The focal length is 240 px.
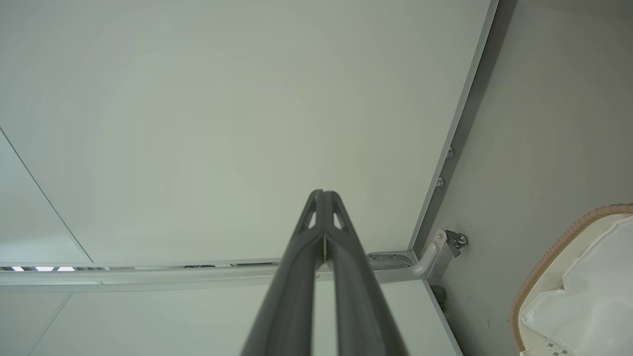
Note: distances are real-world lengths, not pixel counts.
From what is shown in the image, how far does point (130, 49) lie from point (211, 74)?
164 mm

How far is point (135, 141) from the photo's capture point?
0.583m

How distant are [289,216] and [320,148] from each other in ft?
0.832

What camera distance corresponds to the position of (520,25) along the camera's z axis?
19.68 inches

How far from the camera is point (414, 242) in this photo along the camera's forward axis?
0.890 m

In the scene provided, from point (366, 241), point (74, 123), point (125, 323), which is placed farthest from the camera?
point (366, 241)

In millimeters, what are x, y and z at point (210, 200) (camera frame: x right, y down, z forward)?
(-307, 70, 704)

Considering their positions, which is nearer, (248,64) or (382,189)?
(248,64)

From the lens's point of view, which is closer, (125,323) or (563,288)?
(563,288)

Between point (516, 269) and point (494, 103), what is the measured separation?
391mm

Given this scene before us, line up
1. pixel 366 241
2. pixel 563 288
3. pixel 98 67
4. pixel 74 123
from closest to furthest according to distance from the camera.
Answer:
pixel 563 288 < pixel 98 67 < pixel 74 123 < pixel 366 241

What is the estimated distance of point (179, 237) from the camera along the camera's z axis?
0.769m

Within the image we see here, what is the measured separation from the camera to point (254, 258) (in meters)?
0.850

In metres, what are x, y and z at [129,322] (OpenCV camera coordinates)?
(-0.512, 0.398, 0.638)

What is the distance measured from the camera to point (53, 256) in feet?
2.425

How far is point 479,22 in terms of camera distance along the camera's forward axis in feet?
1.663

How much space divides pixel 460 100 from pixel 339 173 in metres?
0.359

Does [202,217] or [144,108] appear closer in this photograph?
[144,108]

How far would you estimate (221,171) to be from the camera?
65.8cm

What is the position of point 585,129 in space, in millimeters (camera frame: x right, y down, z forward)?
(452, -81, 386)

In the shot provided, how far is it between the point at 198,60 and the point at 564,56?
2.326 feet

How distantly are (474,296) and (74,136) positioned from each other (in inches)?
43.86

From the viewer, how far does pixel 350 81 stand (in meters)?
0.562
